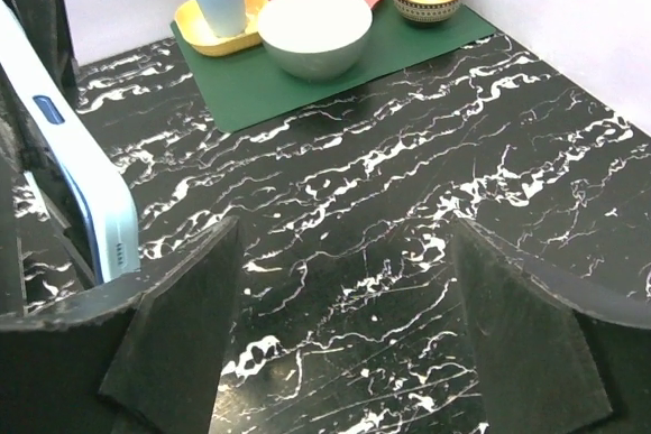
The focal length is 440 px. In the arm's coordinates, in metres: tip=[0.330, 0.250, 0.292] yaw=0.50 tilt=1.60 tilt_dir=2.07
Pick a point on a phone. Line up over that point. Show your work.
Phone: pixel (97, 186)
Spot straight below the gripper: (358, 419)
Offset right in the picture ~ -0.072 m
Offset up in the picture ~ -0.003 m
Picture right, in the arm's axes = (cos(yaw), sin(yaw)) = (cos(0.50), sin(0.50)) = (0.878, 0.479)
Picture up, in the arm's axes = (-sin(yaw), cos(yaw)) = (-0.479, 0.878)
Move = offset right * picture right + offset up * picture up = -0.072 * (0.878, 0.479) + (-0.003) * (-0.479, 0.878) = (-0.062, -0.037) m
Goal = tip + move = (0.330, 0.250) + (-0.062, -0.037) = (0.268, 0.213) m
Distance to move = sqrt((-0.062)**2 + (-0.037)**2) = 0.072 m
Already lined up (within 0.02 m)? 0.072 >= 0.02, so no
